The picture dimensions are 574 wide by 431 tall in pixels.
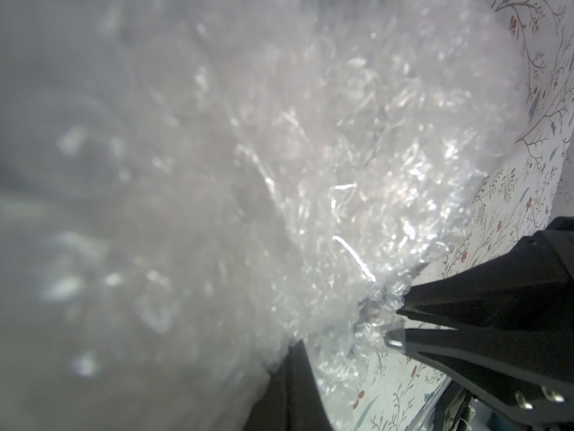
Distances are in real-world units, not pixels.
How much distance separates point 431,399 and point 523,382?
22.5cm

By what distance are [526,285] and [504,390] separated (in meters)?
0.045

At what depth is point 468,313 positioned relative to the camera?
11.8cm

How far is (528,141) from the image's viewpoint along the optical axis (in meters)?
0.247

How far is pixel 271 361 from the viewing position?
7.8 centimetres

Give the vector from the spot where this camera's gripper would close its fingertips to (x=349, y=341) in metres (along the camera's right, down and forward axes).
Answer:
(0.029, 0.011, 0.027)

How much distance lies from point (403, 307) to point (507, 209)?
24.9 cm

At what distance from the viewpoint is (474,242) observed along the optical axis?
0.812 ft

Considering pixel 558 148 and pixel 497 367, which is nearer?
pixel 497 367

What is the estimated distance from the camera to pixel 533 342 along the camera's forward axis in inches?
3.70

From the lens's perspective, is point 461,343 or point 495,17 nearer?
point 461,343

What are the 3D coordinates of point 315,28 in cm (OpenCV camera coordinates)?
(0.8, -4.7, 6.4)

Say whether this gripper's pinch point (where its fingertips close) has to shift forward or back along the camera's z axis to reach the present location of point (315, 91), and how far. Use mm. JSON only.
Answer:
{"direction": "back", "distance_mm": 30}

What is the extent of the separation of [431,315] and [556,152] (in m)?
0.390

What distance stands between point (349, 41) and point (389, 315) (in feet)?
0.408

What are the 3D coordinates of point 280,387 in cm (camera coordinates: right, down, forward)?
(-0.2, 4.5, 6.8)

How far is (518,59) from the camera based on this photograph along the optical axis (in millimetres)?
176

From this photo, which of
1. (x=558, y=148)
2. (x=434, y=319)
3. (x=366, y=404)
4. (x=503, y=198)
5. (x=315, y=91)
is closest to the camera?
(x=315, y=91)

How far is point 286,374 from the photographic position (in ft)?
0.241

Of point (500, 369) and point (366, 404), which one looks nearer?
point (500, 369)

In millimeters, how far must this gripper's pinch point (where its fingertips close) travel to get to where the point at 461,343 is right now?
79

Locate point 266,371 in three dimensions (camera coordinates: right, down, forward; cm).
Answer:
(-0.6, 4.6, 7.6)

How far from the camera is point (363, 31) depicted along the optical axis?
69 millimetres

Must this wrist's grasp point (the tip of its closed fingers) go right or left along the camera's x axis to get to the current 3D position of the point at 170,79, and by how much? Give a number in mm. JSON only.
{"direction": "left", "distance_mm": 30}

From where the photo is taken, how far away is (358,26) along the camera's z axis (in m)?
0.068

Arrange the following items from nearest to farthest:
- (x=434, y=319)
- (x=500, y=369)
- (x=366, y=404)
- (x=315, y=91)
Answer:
(x=315, y=91)
(x=500, y=369)
(x=434, y=319)
(x=366, y=404)

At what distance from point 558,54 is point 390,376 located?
0.336m
